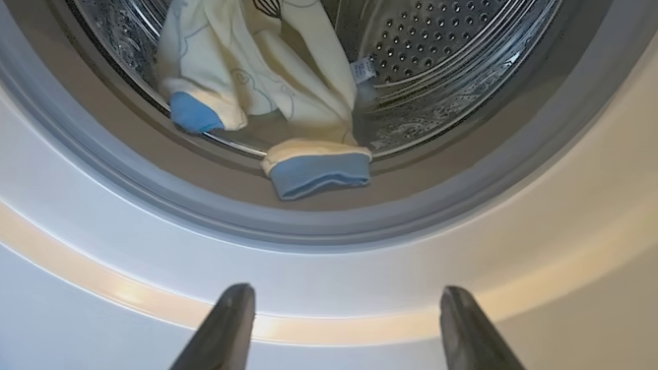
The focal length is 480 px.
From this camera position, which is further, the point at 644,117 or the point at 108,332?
the point at 108,332

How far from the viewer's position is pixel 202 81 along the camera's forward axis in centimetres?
35.1

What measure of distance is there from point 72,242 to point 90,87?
0.102 metres

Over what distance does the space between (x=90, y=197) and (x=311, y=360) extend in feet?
0.614

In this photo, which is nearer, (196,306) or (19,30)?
(19,30)

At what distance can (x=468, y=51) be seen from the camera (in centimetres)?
59.1

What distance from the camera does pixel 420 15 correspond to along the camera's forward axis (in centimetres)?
58.1

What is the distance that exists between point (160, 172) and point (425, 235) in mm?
164

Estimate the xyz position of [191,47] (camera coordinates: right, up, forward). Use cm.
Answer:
(-9.5, 9.4, 34.9)

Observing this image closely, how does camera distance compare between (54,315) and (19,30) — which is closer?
(19,30)

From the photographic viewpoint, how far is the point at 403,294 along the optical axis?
1.075ft

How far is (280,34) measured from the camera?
38.6 cm

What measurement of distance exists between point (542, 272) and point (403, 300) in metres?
0.093

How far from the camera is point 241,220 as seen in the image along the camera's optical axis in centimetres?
30.5

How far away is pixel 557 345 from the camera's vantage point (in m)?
0.325

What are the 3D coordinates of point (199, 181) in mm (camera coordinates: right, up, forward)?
(-79, 1, 301)

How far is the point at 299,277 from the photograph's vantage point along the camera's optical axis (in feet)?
1.072

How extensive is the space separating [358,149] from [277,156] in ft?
0.187

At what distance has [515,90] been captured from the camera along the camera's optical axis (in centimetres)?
27.5

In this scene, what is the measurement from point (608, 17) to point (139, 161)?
9.87 inches

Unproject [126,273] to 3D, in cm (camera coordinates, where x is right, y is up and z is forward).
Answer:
(-13.7, -6.0, 33.0)
